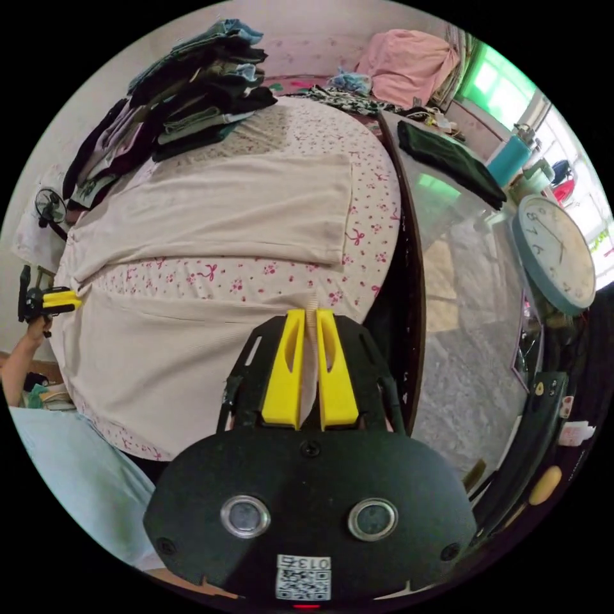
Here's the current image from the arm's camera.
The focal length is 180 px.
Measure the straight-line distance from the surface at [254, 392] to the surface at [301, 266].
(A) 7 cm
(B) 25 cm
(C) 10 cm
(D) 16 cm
D

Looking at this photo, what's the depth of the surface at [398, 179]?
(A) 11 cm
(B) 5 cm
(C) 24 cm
C

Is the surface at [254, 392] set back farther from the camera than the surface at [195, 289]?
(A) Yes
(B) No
B

